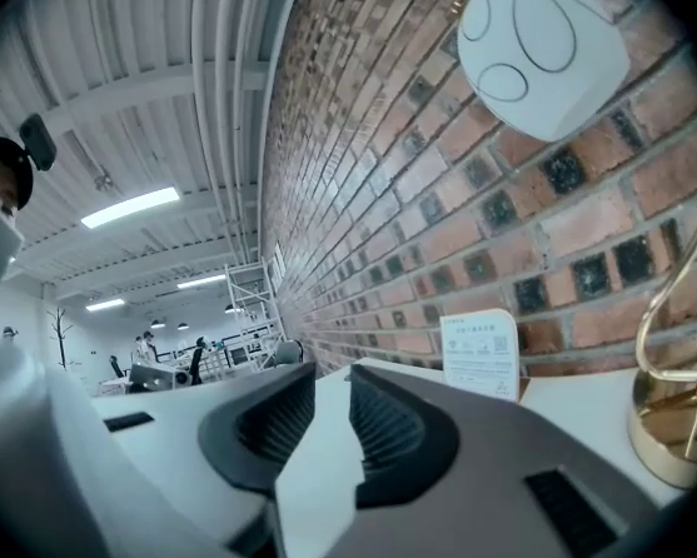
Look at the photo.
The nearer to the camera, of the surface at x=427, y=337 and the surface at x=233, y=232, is the surface at x=427, y=337.
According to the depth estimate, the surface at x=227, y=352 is 3.85 metres from the camera.
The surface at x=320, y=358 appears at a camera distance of 1.22 metres.
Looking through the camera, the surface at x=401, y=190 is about 0.35 metres away.
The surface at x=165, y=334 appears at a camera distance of 3.22 metres.
